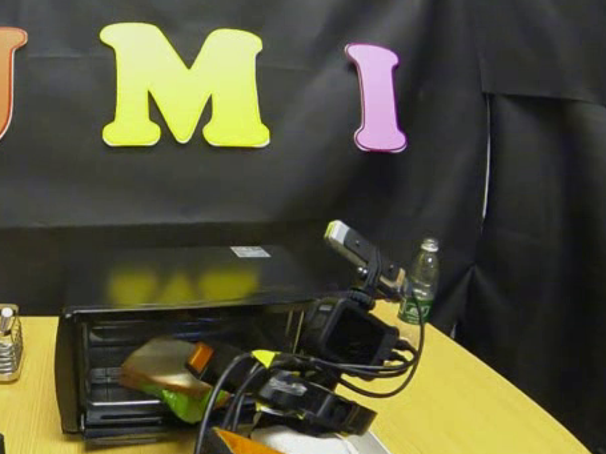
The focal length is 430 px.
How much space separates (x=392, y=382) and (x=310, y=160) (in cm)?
51.2

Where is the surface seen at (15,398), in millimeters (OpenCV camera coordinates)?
(-335, 247, 393)

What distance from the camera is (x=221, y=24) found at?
77.4 centimetres

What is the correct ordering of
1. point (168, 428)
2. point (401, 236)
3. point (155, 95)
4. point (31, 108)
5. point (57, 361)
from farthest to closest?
1. point (401, 236)
2. point (155, 95)
3. point (31, 108)
4. point (168, 428)
5. point (57, 361)

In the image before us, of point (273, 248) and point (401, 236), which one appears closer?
point (273, 248)

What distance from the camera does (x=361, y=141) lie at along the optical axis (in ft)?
3.08

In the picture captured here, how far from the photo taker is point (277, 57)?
0.84 meters

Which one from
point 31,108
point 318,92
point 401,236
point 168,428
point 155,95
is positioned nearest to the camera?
point 168,428

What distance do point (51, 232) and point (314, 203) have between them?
0.53 metres

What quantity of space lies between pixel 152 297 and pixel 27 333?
14.05 inches

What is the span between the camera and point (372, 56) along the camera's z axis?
0.92 meters

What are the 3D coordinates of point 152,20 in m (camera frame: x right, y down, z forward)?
(-0.241, -0.460, 0.704)

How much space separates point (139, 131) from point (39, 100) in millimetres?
195

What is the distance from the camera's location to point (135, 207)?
2.375 feet

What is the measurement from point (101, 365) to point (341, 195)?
64.9cm

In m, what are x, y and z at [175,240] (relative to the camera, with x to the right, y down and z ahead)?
(-0.239, 0.028, 0.769)

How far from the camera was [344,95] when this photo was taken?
910 millimetres

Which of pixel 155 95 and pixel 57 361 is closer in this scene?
pixel 57 361

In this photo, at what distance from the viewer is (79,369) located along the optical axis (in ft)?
1.13

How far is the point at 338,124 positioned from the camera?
910mm

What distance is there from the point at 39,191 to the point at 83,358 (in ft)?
1.44

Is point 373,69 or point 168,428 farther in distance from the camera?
point 373,69

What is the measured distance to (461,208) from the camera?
1.12m
